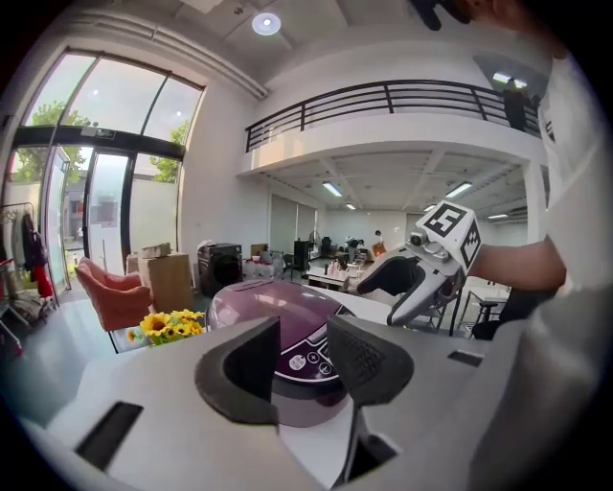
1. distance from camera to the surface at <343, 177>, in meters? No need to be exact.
Roughly 3.31 meters from the viewpoint.
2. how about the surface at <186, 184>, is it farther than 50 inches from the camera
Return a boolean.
True
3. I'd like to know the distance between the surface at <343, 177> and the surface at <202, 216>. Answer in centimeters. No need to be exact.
Somewhere around 328 centimeters.
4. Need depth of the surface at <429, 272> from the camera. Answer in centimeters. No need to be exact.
Close to 16 centimeters.
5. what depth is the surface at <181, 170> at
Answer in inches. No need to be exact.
Roughly 83 inches.
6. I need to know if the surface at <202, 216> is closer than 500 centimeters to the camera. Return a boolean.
True
